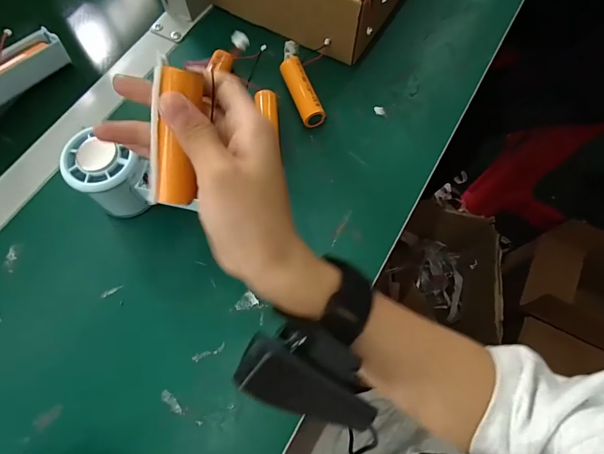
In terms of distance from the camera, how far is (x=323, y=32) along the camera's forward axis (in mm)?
370

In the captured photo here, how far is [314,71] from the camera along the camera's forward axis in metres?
0.382

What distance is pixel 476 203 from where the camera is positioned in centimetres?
107.9

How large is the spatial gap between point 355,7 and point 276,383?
1.035ft

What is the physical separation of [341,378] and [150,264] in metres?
0.204

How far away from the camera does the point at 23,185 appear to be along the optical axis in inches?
13.24

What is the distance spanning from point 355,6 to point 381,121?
0.338 feet

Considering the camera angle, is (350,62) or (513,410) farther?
(350,62)

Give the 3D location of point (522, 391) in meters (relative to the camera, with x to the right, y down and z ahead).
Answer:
(0.137, 0.101, 0.230)

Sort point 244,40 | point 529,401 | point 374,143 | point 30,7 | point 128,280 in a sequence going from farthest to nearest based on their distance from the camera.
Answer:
point 30,7
point 244,40
point 374,143
point 128,280
point 529,401

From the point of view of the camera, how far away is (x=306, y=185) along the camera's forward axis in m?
0.338

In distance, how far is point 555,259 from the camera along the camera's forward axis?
33.80 inches

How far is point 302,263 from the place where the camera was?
0.633 feet

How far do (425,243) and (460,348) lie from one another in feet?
2.161

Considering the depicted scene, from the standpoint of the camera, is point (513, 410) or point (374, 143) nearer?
point (513, 410)

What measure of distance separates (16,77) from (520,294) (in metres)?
0.981

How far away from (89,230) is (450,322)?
736mm

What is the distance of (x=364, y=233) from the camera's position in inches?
12.55

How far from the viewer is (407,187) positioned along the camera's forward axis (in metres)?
0.334

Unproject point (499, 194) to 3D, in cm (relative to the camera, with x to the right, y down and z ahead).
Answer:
(53.3, -8.7, 100.2)

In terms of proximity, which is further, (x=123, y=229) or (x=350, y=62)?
(x=350, y=62)

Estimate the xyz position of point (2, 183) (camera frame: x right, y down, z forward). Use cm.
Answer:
(-26.8, -3.8, 33.2)

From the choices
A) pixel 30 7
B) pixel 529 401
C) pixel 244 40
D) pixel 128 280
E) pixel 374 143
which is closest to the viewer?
pixel 529 401
